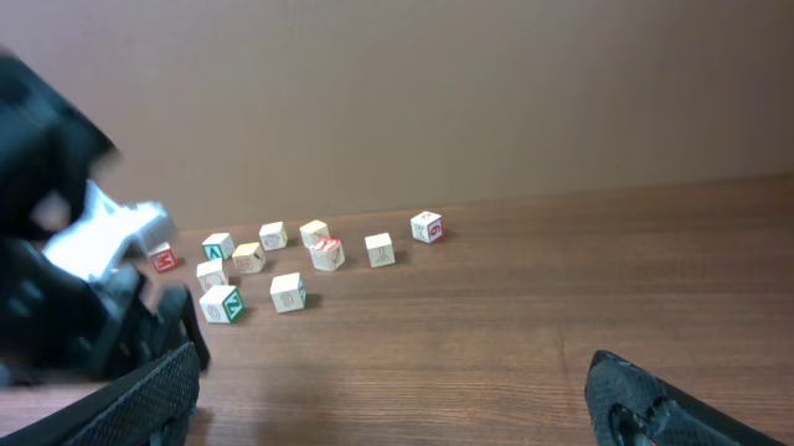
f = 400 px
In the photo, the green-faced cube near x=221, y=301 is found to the left of the gripper.
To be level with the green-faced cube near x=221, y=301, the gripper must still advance 27.8 centimeters.
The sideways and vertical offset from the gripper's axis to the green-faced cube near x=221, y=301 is 18.4 centimeters left and 18.2 centimeters down.
